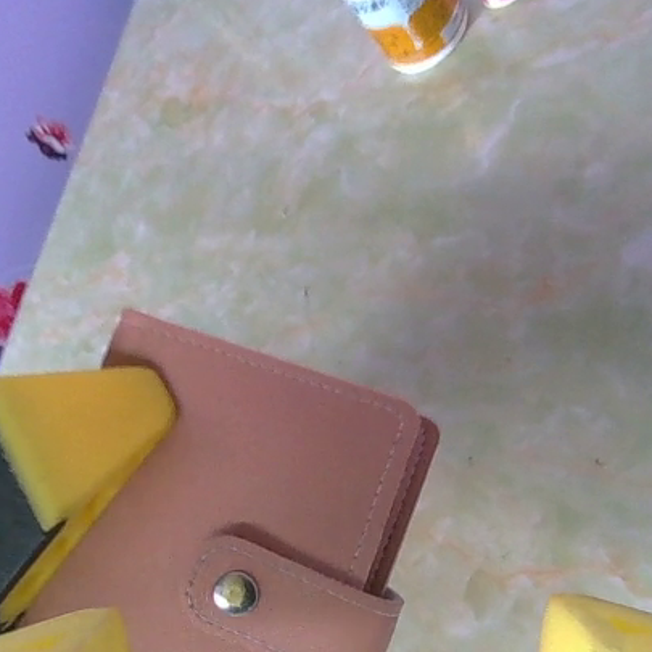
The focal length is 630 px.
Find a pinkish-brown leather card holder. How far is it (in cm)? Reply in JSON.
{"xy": [243, 552], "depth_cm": 14.1}
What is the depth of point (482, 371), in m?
0.286
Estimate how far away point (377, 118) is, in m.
0.363
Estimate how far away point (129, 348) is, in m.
0.150
